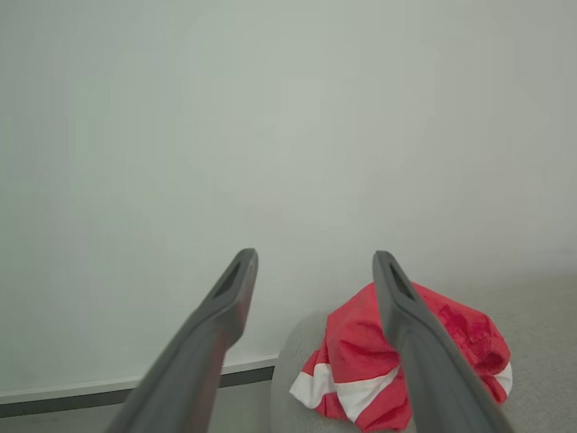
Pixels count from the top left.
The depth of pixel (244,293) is 3.7 inches.
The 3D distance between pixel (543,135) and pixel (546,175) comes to 4.0 inches.
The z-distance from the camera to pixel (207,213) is 23.5 inches.
